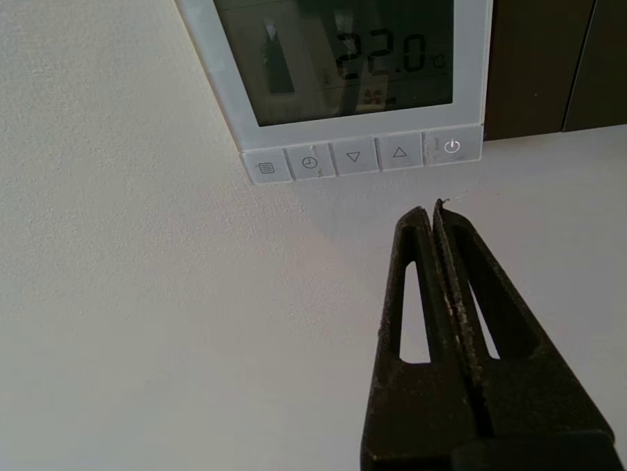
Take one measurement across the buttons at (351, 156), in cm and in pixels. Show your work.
Actual size ≈ 1.5 cm
Edge pixels: (333, 159), (376, 154)
Apparent size = sqrt((376 - 333)^2 + (159 - 154)^2) = 43 px
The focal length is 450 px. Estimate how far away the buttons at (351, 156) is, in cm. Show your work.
Distance from the camera = focal length * actual size / apparent size = 450 * 1.5 / 43 = 15.7 cm
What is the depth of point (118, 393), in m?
0.31
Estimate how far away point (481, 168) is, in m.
0.19
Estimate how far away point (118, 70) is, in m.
0.15
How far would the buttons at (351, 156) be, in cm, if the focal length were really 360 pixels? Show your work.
Distance from the camera = focal length * actual size / apparent size = 360 * 1.5 / 43 = 12.6 cm
